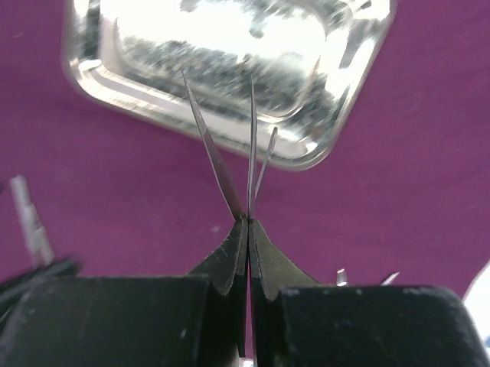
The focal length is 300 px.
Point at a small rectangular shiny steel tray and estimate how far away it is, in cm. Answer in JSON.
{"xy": [307, 51], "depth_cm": 24.3}
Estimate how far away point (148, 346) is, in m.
0.029
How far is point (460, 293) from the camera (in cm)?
31.5
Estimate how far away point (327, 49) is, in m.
0.240
